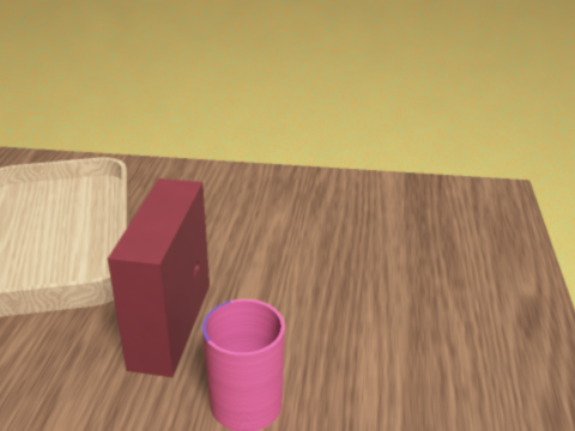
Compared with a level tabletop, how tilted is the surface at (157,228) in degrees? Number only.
0
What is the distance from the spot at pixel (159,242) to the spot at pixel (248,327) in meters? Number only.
0.079
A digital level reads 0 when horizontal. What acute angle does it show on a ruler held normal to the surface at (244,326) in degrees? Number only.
1
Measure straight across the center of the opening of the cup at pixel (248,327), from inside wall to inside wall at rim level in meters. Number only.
0.045
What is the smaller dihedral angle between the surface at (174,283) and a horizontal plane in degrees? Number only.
90
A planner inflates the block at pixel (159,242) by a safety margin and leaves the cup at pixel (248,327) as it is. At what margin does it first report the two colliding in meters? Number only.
0.030
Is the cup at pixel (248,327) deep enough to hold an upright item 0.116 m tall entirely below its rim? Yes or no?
No
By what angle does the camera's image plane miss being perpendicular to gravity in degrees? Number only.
57
